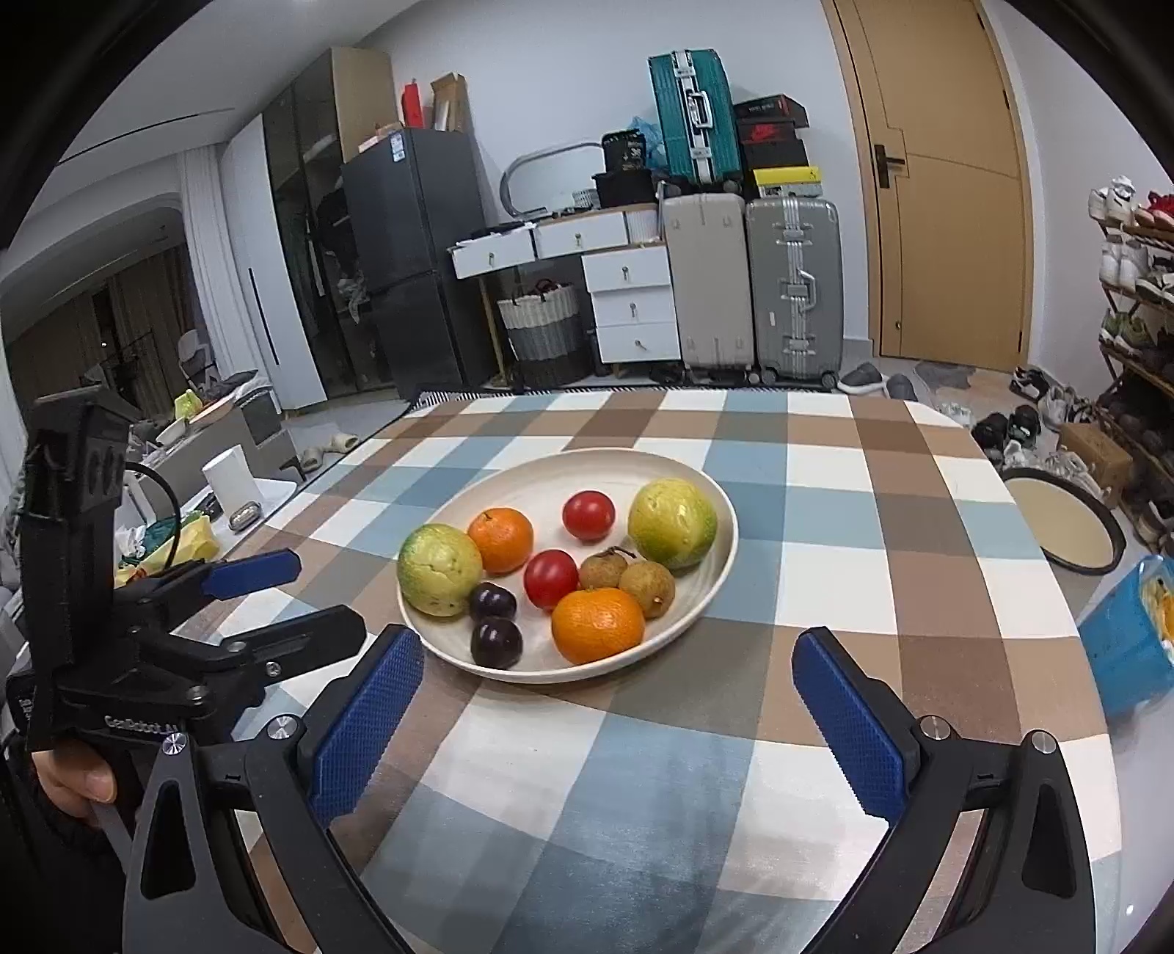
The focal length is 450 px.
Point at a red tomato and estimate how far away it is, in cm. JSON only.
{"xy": [588, 514], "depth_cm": 26.6}
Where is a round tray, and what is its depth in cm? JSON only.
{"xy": [536, 488], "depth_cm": 33.1}
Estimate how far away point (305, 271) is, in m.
2.270
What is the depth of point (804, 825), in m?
0.121
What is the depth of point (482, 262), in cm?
183.5
